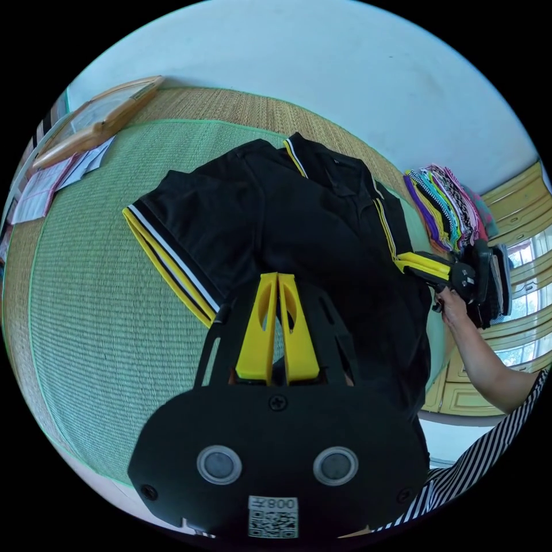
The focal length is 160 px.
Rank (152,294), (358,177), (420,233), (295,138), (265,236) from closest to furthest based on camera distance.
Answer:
(152,294), (265,236), (295,138), (358,177), (420,233)

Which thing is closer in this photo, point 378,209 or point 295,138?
point 295,138

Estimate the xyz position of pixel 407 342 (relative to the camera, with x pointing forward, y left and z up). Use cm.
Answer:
(28.6, -29.4, -14.3)

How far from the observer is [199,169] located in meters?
0.183

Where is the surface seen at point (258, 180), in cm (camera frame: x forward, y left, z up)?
(21.3, 3.2, 14.9)

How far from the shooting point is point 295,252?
0.214 metres

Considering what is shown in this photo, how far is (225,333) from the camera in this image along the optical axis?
76 millimetres

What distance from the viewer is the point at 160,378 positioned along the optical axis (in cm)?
13.2

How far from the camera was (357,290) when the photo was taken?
25.3cm

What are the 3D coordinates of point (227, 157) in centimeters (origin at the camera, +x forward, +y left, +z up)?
(19.9, 8.0, 18.8)

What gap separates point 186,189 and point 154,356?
7.91 inches

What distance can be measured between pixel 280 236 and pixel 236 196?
0.261 feet

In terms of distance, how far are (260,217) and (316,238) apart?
0.089 metres

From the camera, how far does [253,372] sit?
0.061 metres

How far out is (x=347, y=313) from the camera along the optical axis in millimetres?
235

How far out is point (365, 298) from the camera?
0.844 feet

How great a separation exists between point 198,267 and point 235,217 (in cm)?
7.6

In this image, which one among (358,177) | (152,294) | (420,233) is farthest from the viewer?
(420,233)

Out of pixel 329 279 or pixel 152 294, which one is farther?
pixel 329 279

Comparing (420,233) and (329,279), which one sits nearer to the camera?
(329,279)

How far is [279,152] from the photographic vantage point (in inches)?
9.55

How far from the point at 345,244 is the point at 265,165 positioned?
18.8 cm

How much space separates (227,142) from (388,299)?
0.431m
